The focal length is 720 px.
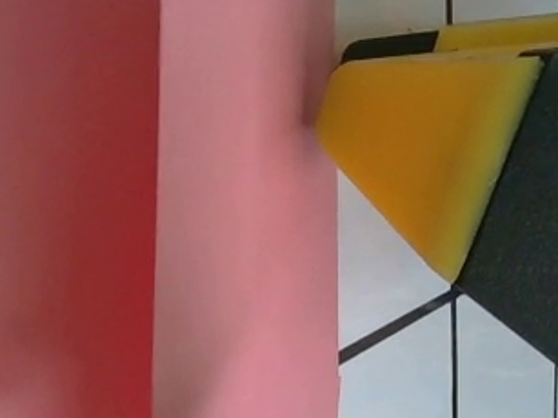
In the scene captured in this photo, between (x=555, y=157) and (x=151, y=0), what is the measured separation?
0.074 metres

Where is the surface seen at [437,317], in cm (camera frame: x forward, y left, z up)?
(22.9, -5.0, -3.4)

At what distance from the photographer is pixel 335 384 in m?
0.185

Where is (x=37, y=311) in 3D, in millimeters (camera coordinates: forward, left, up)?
(116, 40, -17)

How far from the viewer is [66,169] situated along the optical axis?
11.9cm

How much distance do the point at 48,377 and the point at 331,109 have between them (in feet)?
0.226

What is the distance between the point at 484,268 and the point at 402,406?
114mm

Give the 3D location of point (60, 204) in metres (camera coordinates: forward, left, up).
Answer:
(0.119, 0.036, 0.001)

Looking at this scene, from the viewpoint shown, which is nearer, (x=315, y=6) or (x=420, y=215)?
(x=420, y=215)

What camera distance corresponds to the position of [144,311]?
0.441ft

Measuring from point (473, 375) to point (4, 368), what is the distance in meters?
0.184

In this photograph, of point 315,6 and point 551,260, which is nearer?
point 551,260

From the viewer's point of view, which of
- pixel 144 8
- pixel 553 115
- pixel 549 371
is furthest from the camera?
pixel 549 371

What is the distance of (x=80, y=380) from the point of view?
0.405ft

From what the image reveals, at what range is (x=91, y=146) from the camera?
0.123 m

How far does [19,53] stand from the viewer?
111 mm

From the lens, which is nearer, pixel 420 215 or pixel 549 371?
pixel 420 215

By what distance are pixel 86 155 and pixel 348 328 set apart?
9.3 centimetres

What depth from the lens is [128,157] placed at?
0.424 feet

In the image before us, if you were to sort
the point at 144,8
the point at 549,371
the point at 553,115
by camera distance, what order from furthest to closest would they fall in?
1. the point at 549,371
2. the point at 144,8
3. the point at 553,115

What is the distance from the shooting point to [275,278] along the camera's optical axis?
15.9 centimetres

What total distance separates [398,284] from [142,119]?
0.345 feet

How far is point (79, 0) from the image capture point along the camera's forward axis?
0.120 m
